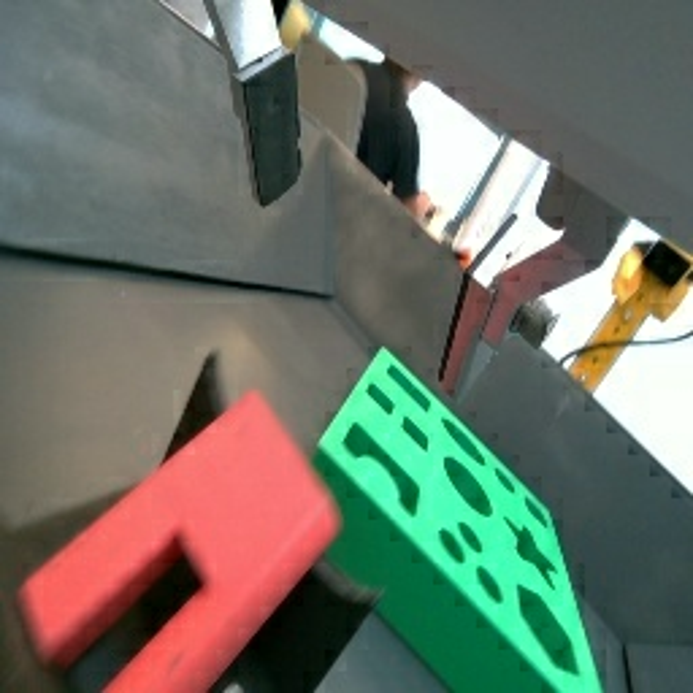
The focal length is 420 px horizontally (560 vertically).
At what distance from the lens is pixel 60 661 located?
0.146m

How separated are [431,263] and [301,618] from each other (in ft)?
1.591

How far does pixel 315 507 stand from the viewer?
0.571ft

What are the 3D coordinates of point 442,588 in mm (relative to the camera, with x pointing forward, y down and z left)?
(265, 115, -66)

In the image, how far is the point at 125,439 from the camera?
24.9 cm

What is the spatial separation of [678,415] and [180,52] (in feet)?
7.912

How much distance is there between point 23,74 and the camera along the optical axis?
0.302 m

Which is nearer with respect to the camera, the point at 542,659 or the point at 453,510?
the point at 542,659

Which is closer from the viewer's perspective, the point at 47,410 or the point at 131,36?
the point at 47,410

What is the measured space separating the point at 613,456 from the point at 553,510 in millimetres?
85

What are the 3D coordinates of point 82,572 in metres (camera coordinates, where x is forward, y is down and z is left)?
(0.150, 0.061, 0.092)

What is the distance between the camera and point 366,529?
0.274 metres

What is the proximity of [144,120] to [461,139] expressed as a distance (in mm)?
2522

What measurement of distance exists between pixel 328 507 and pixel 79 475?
13.5cm

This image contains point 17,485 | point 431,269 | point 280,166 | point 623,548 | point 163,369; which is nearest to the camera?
point 280,166

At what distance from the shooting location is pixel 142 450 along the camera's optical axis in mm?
251

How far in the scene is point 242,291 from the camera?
481 millimetres

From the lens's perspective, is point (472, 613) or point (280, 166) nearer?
point (280, 166)

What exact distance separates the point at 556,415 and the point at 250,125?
1.667 feet

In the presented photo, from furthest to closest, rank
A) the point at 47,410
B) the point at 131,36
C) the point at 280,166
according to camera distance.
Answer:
the point at 131,36
the point at 47,410
the point at 280,166

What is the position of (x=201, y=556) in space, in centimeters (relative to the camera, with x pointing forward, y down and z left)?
(15.9, 6.0, 5.2)

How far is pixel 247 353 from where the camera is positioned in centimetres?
39.8

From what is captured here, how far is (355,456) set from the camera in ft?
1.082
